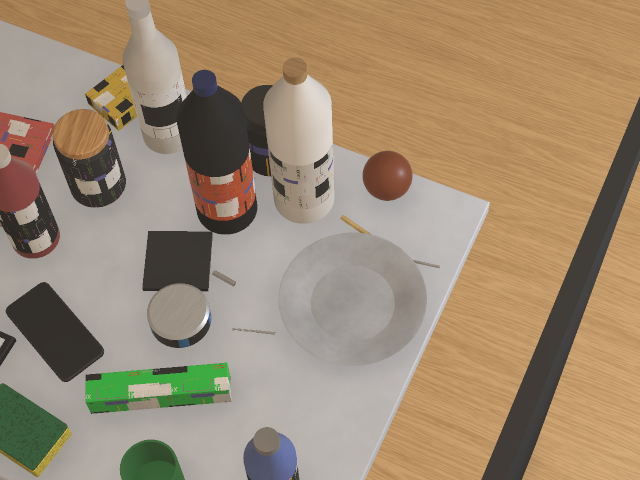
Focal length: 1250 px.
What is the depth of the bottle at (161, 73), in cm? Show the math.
Real size ~ 7.4 cm
Edges: (128, 82), (180, 68)
Apparent size = sqrt((180 - 128)**2 + (82 - 68)**2) = 54 px
Distance from the camera = focal length * real size / apparent size = 1250 * 7.4 / 54 = 171.3 cm
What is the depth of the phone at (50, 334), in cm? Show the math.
Real size ~ 7.0 cm
Edges: (34, 348), (74, 315)
Apparent size = sqrt((74 - 34)**2 + (348 - 315)**2) = 52 px
Distance from the camera = focal length * real size / apparent size = 1250 * 7.0 / 52 = 168.3 cm
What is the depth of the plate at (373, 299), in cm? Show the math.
Real size ~ 20.2 cm
Edges: (278, 299), (426, 299)
Apparent size = 426 - 278 = 148 px
Distance from the camera = focal length * real size / apparent size = 1250 * 20.2 / 148 = 170.6 cm
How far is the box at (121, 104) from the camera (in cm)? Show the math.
Real size ~ 7.8 cm
Edges: (102, 80), (133, 119)
Apparent size = sqrt((133 - 102)**2 + (119 - 80)**2) = 50 px
Distance from the camera = focal length * real size / apparent size = 1250 * 7.8 / 50 = 195.0 cm
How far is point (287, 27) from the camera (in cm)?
304.0
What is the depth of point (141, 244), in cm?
177.7
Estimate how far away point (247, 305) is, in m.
1.726
